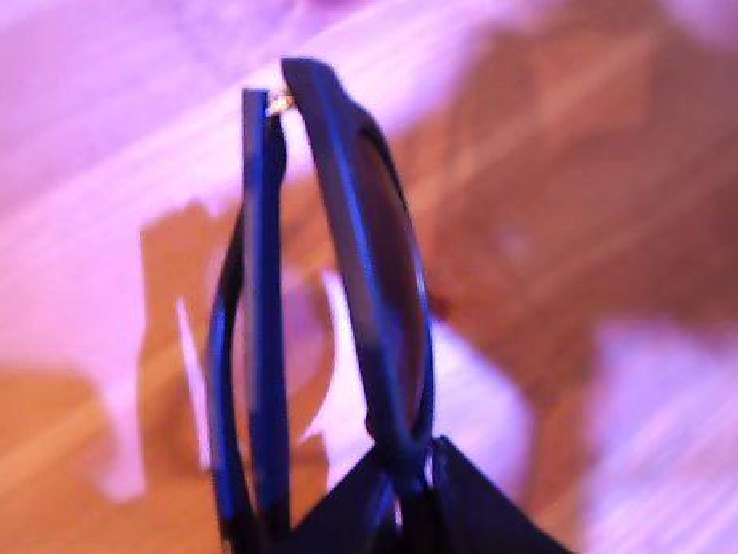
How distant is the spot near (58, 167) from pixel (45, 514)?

around 6.7 centimeters

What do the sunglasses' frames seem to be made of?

The frames seem to be made of dark plastic.

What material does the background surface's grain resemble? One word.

Wood

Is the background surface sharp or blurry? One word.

Blurry

